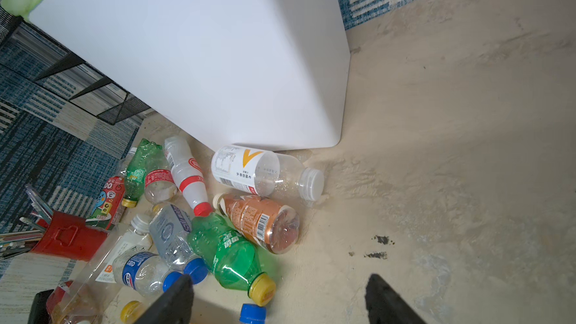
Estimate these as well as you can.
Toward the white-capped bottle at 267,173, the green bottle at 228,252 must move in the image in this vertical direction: up.
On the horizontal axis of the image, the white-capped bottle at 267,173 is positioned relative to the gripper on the left.
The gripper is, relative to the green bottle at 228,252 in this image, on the right.
